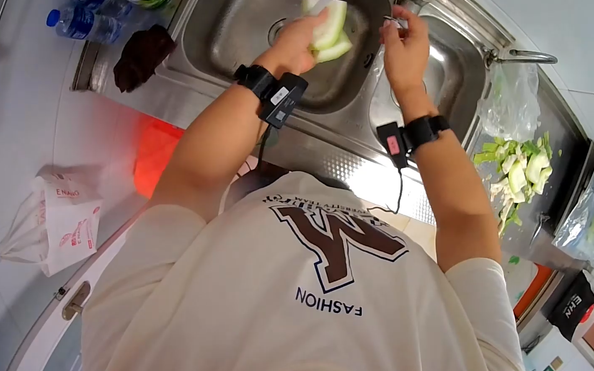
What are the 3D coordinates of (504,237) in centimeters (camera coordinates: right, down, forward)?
(63.1, 16.9, 58.9)

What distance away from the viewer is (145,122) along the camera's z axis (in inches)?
29.23

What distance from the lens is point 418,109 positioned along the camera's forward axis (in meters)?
0.308

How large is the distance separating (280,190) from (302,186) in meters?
0.038

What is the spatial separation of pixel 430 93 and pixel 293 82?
499 mm

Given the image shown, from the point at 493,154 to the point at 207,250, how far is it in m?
0.671

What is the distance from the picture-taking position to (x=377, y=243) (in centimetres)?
26.7

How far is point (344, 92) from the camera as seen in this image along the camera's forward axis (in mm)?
618

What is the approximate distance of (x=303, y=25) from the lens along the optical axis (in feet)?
1.051

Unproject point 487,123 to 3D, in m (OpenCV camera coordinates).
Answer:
(0.438, -0.144, 0.463)

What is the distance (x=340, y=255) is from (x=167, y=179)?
21.9cm

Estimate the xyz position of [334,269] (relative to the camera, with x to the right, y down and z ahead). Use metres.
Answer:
(0.034, 0.079, 0.231)

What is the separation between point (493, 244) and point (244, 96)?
14.58 inches

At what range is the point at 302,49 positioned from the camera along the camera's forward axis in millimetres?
328

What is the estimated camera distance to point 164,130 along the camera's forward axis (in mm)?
776

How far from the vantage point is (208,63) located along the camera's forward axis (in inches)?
23.01

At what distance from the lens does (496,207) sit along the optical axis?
56.4 centimetres
